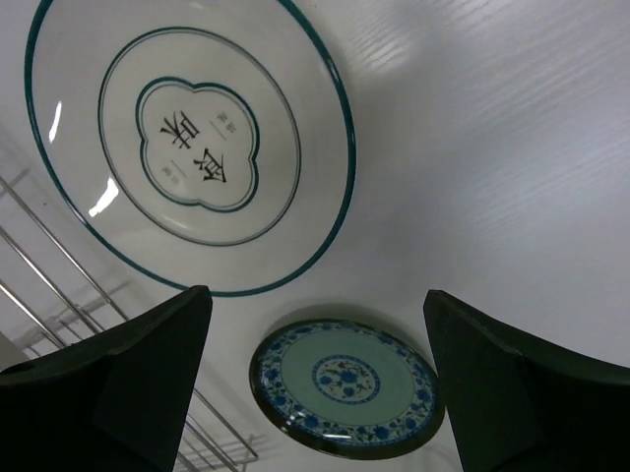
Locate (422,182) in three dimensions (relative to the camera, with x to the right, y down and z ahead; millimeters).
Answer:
(57, -33, 220)

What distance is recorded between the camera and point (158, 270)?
295 mm

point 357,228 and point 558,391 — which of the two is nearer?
point 558,391

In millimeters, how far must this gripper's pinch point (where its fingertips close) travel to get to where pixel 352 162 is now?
102

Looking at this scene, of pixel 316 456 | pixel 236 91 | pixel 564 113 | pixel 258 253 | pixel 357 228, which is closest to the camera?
pixel 564 113

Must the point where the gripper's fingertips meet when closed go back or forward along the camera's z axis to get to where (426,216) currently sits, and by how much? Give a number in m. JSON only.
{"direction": "forward", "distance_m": 0.081}

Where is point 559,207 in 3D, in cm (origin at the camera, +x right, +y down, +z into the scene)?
(13.0, -1.8, 21.0)

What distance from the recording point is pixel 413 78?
19.6 centimetres

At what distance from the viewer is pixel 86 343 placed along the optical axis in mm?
91

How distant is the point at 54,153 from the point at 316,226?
18.9 centimetres

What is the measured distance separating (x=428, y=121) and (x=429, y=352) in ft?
0.531

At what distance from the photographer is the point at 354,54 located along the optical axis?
0.197m

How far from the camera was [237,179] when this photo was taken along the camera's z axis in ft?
0.801

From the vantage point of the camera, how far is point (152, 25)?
211 millimetres

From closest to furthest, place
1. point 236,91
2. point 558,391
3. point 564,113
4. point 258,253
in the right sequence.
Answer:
point 558,391 → point 564,113 → point 236,91 → point 258,253

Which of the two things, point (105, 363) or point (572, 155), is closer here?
point (105, 363)

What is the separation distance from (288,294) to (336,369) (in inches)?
2.89

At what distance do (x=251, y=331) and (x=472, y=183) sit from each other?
196 mm

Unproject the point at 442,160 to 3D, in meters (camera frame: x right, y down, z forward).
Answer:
(0.066, -0.044, 0.212)

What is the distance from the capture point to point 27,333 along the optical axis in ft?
1.220

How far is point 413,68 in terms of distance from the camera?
194 mm

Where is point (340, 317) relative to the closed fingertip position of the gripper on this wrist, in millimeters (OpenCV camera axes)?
(16, 33, 130)

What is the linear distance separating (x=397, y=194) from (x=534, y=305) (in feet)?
0.371

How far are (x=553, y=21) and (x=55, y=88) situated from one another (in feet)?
0.925

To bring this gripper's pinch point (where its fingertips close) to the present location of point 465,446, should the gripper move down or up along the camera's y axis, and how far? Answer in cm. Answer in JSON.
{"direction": "down", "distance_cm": 3.6}

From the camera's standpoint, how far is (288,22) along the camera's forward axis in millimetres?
196

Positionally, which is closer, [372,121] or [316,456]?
[372,121]
